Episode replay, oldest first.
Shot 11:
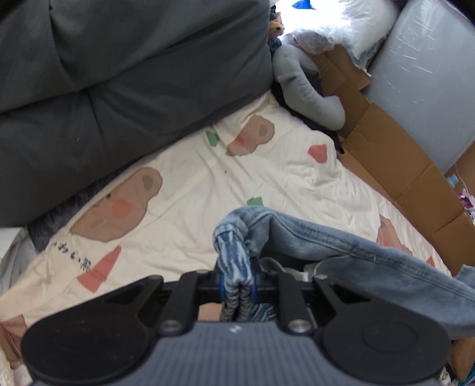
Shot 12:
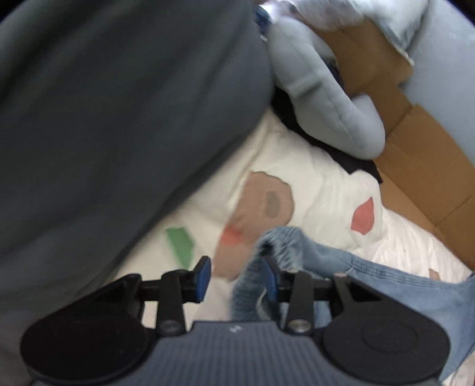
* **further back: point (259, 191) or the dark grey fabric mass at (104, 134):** Point (259, 191)
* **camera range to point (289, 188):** 28.6 centimeters
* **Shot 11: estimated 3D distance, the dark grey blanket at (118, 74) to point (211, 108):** 23.8 centimeters
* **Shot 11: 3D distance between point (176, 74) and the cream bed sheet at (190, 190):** 23.2 centimeters
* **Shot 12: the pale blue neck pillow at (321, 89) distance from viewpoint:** 24.9 centimeters
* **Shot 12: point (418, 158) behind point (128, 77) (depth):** 27.6 centimeters
